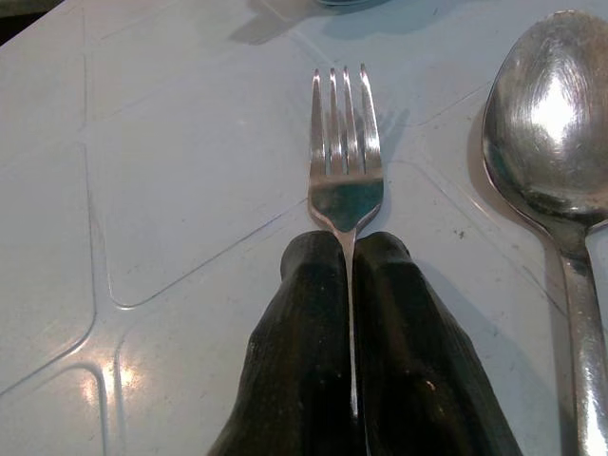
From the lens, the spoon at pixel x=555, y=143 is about 10.0 cm away.
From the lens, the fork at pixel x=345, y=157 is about 13.0 cm away.
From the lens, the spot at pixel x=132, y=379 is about 9.7 cm away.
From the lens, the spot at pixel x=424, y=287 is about 8.1 cm away.
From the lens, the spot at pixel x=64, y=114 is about 18.1 cm away.
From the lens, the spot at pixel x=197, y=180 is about 13.5 cm away.
